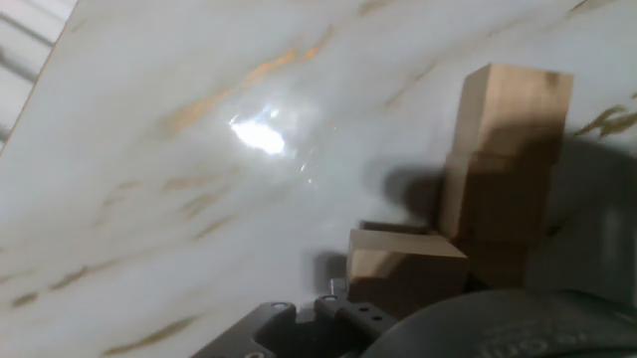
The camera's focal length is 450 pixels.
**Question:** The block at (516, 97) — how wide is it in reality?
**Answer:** Approximately 63 mm.

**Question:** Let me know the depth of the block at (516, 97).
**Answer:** Approximately 257 mm.

